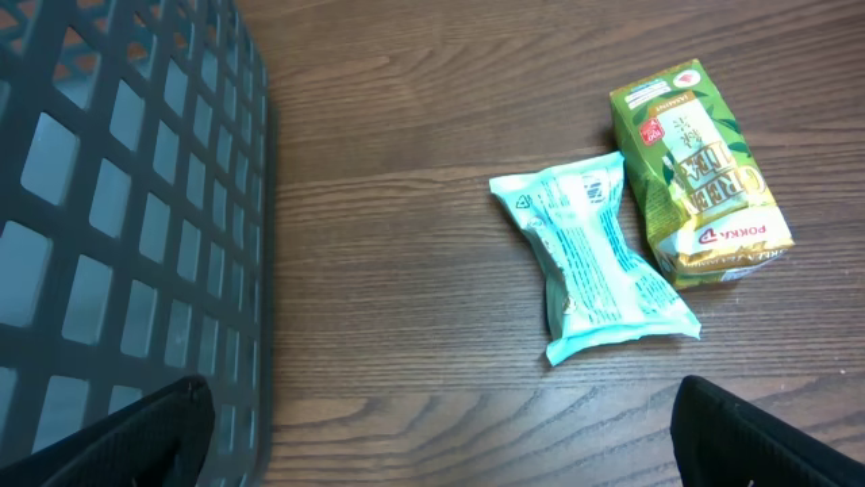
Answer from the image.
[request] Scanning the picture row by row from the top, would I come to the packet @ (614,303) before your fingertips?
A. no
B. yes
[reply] B.
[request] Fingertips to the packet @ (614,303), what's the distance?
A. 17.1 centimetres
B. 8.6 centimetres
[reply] A.
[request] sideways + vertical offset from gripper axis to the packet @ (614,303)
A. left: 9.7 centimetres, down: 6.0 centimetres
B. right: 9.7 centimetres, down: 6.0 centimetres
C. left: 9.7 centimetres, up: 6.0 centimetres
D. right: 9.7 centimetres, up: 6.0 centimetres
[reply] B.
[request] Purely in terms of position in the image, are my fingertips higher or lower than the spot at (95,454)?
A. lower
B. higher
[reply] B.
